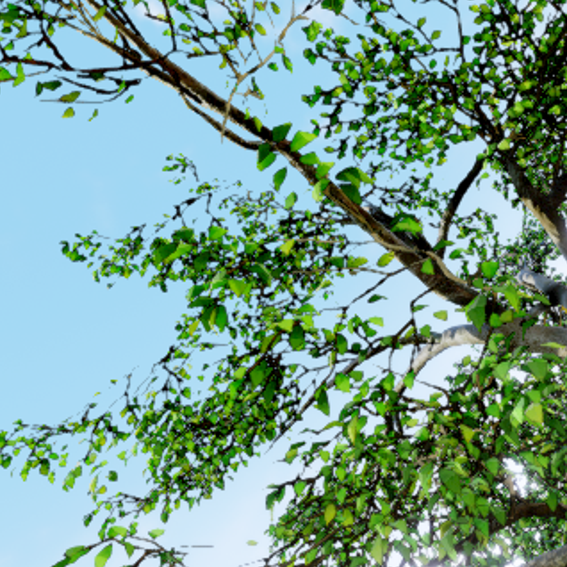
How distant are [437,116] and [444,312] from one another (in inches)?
97.5

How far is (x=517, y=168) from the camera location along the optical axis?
6.01 m

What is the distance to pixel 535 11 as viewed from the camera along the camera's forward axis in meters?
4.87

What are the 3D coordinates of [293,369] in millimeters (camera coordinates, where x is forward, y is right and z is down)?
(9556, 244, 1281)

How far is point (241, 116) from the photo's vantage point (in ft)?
22.3

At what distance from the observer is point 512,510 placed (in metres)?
4.72

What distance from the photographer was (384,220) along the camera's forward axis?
8.33 metres

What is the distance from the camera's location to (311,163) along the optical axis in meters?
2.46

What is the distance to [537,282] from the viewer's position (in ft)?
25.9

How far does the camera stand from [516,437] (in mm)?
2615

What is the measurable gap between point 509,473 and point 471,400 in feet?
3.09

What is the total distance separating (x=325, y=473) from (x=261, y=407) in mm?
3651

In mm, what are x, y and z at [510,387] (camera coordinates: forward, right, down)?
(3140, 1266, 567)

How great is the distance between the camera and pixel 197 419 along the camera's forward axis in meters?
7.12

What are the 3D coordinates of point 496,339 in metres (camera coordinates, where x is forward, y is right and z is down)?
(3.09, 1.18, 0.30)
